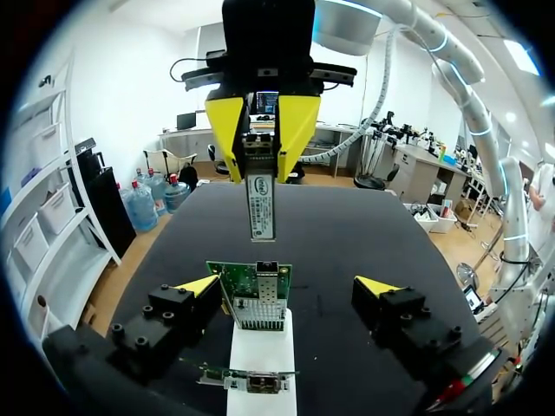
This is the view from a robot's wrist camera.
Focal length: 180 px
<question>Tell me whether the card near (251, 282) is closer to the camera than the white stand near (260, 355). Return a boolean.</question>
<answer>True</answer>
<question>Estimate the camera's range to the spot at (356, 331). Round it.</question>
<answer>21 centimeters.</answer>
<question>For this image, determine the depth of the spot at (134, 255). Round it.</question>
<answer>112 centimeters.</answer>
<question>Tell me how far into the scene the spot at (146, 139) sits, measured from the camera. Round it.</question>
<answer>170 centimeters.</answer>
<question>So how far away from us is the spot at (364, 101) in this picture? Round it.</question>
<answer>227 centimeters.</answer>
